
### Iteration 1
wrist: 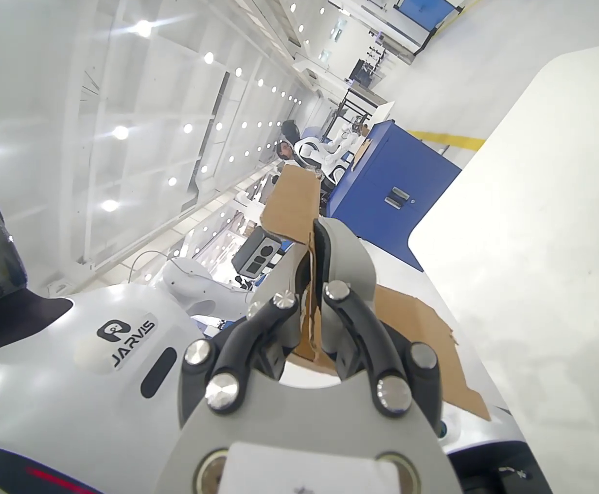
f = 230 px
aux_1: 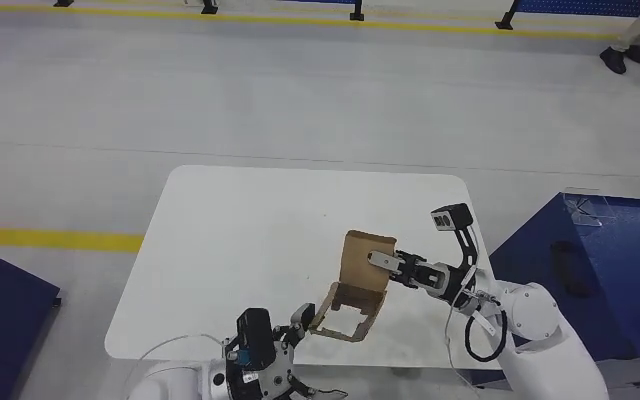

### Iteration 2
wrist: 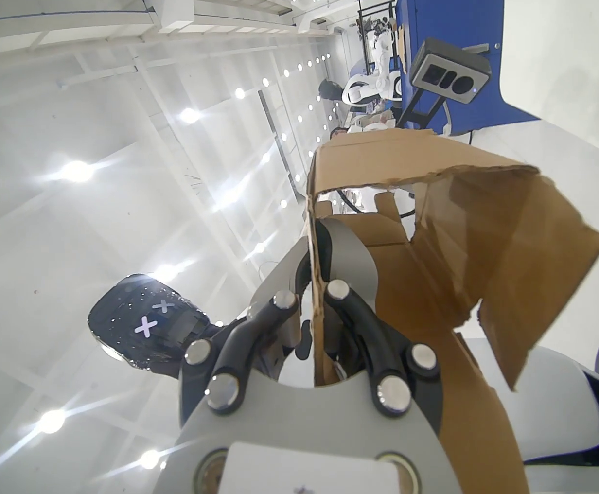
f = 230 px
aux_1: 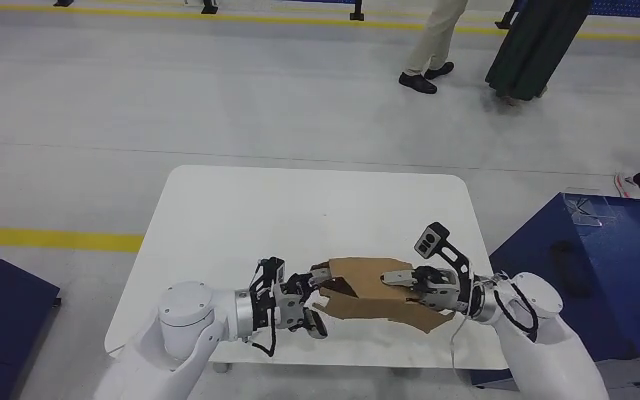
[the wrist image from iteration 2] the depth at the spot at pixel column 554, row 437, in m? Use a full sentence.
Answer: From where the picture was taken, the spot at pixel column 554, row 437 is about 0.276 metres away.
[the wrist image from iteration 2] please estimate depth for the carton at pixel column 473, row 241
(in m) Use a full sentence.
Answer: The picture puts the carton at pixel column 473, row 241 at a depth of 0.130 metres.
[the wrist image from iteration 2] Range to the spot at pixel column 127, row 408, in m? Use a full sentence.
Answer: Seen from the camera, the spot at pixel column 127, row 408 lies at a depth of 3.019 metres.
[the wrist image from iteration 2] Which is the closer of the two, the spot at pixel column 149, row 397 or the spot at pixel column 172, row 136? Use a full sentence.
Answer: Of the spot at pixel column 172, row 136 and the spot at pixel column 149, row 397, the one nearer the lens is the spot at pixel column 149, row 397.
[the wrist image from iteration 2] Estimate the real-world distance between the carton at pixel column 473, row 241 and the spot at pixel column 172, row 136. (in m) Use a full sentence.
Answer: Measured in 3D, the distance from the carton at pixel column 473, row 241 to the spot at pixel column 172, row 136 is 4.603 metres.
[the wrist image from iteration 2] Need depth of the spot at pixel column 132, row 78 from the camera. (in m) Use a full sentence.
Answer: The distance from the camera to the spot at pixel column 132, row 78 is 3.262 metres.
